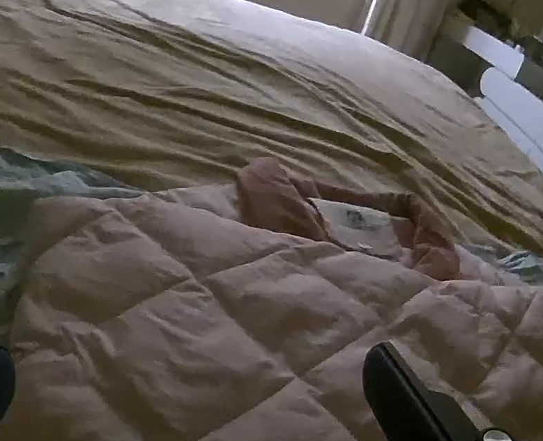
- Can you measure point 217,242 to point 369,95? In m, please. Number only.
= 0.715
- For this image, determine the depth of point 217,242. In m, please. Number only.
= 0.259
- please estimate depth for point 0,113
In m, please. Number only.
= 0.404
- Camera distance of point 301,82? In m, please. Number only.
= 0.759
